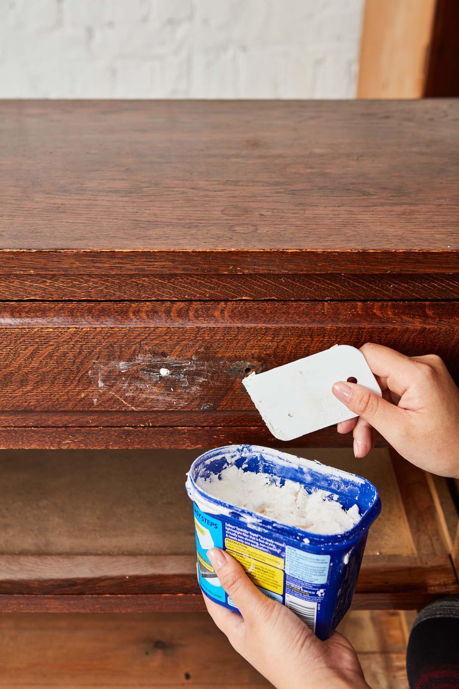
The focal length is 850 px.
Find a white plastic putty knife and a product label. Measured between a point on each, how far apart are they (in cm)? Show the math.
White plastic putty knife: pixel (308, 391), depth ≈ 62.8 cm
Product label: pixel (263, 567), depth ≈ 60.2 cm
Gap across the image ≈ 12.7 cm
Depth gap = 62.8 - 60.2 = 2.6 cm
Distance = √(gap across the image² + depth gap²) = √(12.7² + 2.6²) = 13.0 cm
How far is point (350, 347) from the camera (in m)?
0.621
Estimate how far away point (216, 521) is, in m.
0.598
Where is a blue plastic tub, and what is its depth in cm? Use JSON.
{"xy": [281, 544], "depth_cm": 58.2}
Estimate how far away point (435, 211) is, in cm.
64.6
